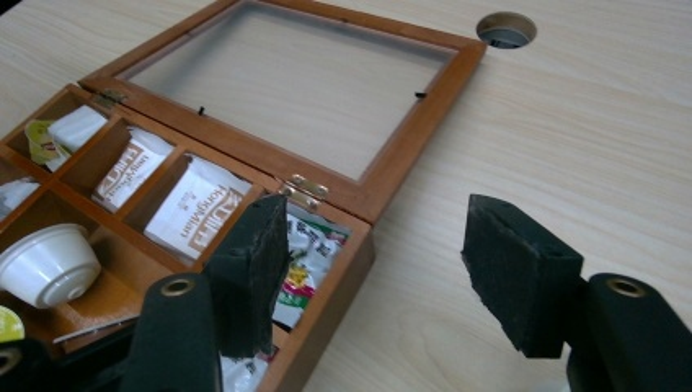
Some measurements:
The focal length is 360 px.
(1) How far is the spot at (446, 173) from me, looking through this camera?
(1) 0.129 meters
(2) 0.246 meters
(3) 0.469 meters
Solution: (2)
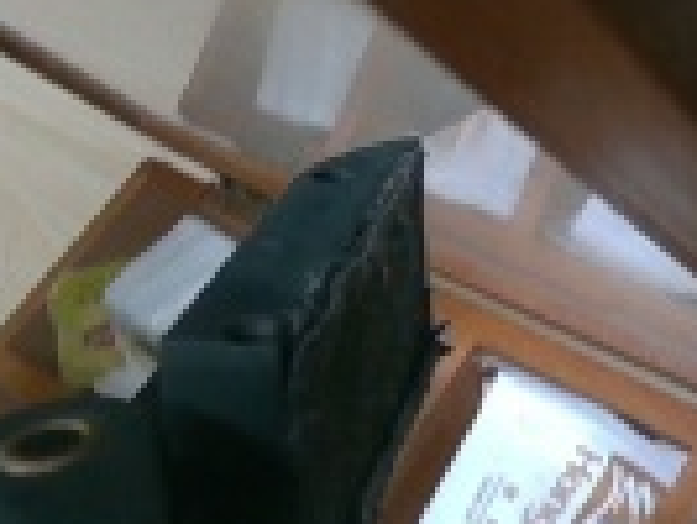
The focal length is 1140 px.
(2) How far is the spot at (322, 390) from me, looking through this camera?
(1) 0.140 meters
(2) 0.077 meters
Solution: (2)
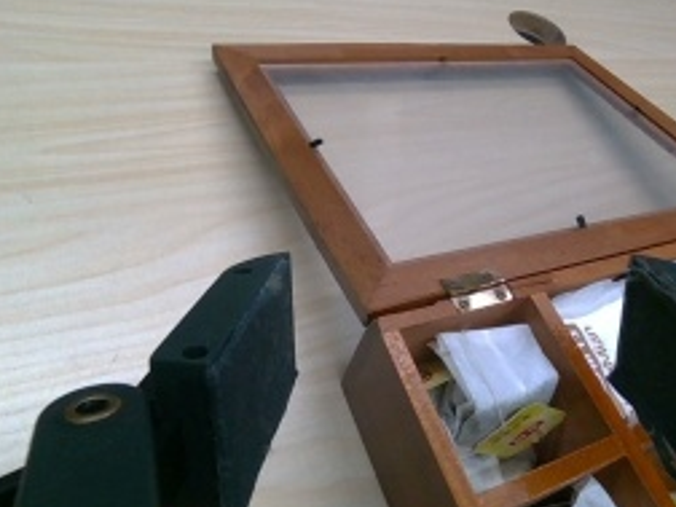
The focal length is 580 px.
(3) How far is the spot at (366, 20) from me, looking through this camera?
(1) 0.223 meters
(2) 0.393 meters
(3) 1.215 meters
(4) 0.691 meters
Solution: (2)
